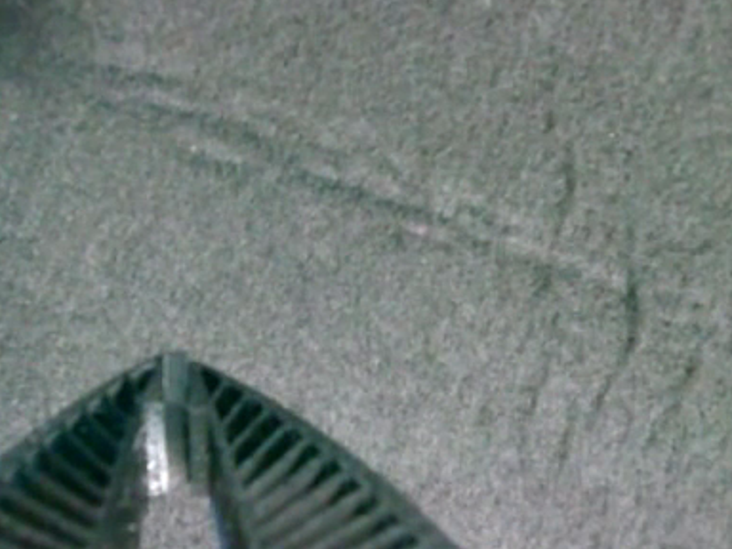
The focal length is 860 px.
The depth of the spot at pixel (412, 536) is 3.7 in.
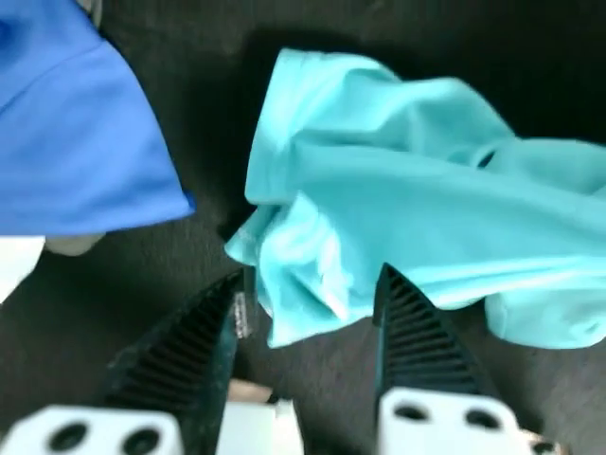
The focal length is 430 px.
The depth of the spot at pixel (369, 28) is 8.1 in.
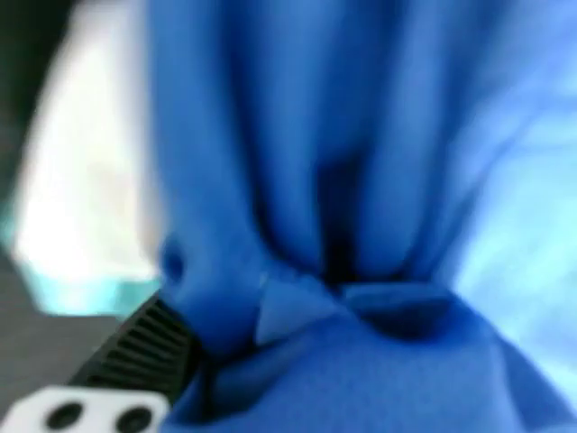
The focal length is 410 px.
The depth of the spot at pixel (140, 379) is 3.3 in.
